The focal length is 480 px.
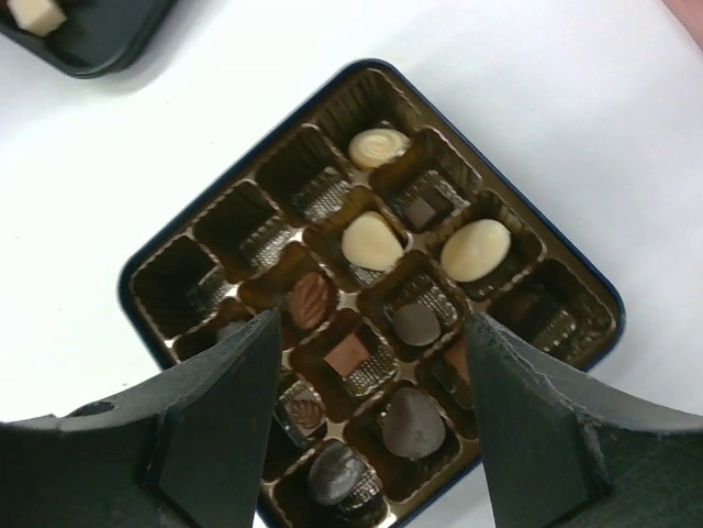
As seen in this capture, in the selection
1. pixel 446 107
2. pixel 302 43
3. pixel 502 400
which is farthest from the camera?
pixel 302 43

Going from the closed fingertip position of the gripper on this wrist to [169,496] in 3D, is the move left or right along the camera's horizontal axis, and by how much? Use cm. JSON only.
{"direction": "left", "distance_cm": 3.3}

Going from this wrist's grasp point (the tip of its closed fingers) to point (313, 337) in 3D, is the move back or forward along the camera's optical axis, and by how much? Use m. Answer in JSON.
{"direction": "forward", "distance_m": 0.084}

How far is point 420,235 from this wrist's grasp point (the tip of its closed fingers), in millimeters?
84

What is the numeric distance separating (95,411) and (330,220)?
179mm

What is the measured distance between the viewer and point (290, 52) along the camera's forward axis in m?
0.31

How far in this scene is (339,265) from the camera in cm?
25.3

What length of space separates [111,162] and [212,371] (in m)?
0.28

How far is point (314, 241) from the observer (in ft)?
0.80

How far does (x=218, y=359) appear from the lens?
103 millimetres

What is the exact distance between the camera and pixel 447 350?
0.756 feet

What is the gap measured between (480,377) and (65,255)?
304 mm

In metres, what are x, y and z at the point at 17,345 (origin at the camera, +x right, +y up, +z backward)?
(-0.220, -0.054, -0.322)

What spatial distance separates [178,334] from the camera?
0.24 metres

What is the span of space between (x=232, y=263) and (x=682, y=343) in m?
0.24

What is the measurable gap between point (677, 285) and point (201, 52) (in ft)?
1.06

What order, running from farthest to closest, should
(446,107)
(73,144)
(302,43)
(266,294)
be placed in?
(73,144) > (302,43) > (446,107) > (266,294)

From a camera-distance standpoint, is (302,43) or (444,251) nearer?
(444,251)

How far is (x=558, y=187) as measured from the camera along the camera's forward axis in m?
0.26

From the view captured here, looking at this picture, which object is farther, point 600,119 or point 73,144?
point 73,144

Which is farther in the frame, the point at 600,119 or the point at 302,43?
the point at 302,43

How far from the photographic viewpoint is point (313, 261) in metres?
0.25

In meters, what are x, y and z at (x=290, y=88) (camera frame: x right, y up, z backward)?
(-0.039, 0.112, -0.307)

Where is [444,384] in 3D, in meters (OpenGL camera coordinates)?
(0.045, -0.058, -0.228)

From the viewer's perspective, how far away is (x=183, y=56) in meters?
0.33

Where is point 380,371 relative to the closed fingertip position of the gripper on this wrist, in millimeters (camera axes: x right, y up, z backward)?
(9, -38, -95)
